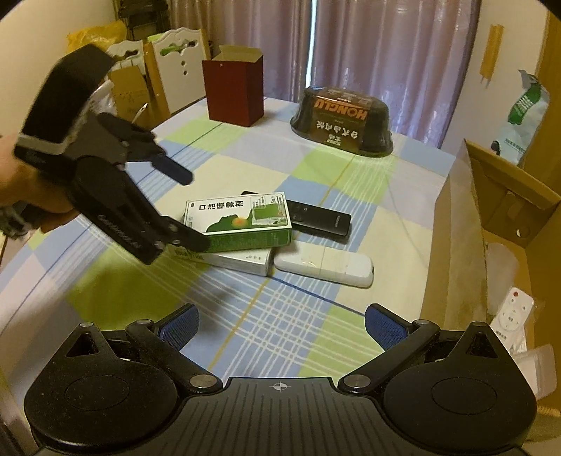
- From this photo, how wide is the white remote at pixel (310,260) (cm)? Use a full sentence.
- To grasp the white remote at pixel (310,260), the gripper must open about 3.7 cm.
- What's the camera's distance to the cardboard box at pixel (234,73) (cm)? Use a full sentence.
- In camera coordinates, the cardboard box at pixel (234,73) has a depth of 41.3 cm.
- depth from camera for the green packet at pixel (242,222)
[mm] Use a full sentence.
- The green packet at pixel (242,222) sits 267 mm from the camera.
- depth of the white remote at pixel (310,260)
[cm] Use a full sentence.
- The distance from the camera to the white remote at pixel (310,260) is 28.7 cm.
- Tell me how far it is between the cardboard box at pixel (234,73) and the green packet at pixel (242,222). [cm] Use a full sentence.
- The actual distance between the cardboard box at pixel (234,73) and the green packet at pixel (242,222) is close to 33.4 cm.
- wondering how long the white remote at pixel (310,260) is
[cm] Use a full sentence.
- The object referred to as the white remote at pixel (310,260) is roughly 11.1 cm long.
